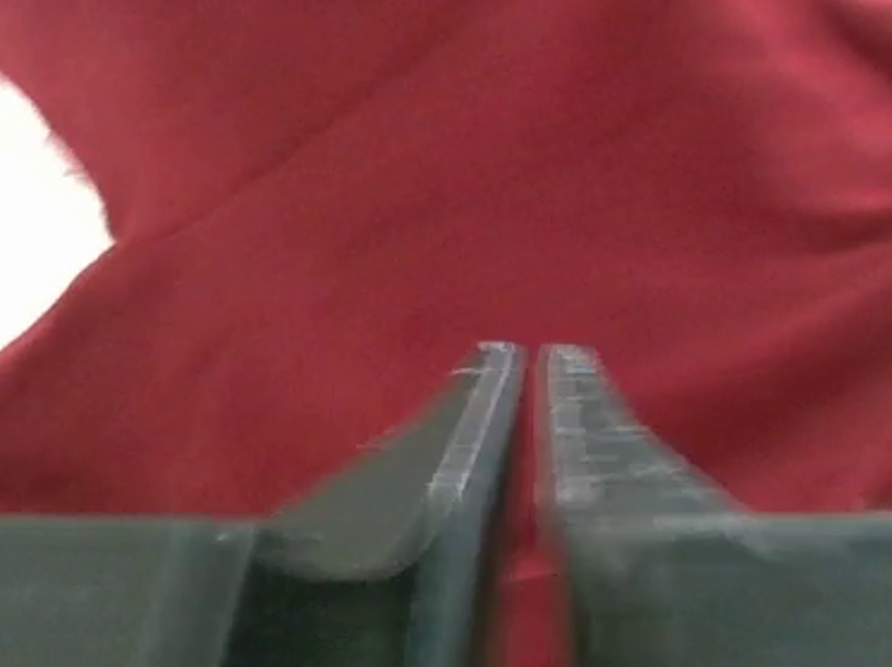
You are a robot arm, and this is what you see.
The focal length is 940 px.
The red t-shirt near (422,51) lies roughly 8.0 centimetres from the fingertips.
